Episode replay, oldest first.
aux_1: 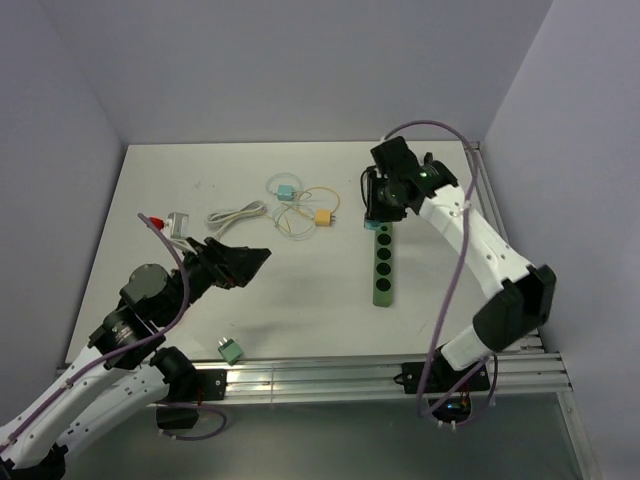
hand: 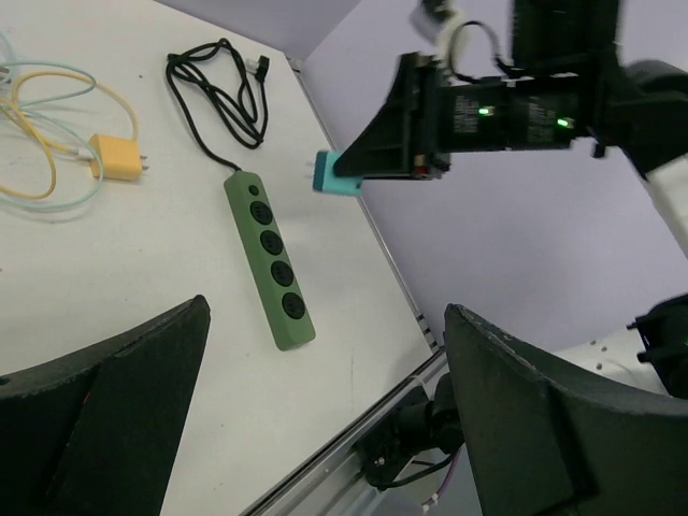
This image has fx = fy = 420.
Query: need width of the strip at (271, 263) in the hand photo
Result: Approximately 5.1 centimetres
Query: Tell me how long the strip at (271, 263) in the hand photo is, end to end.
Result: Approximately 24.8 centimetres
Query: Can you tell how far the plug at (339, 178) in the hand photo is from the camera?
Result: Approximately 41.4 centimetres
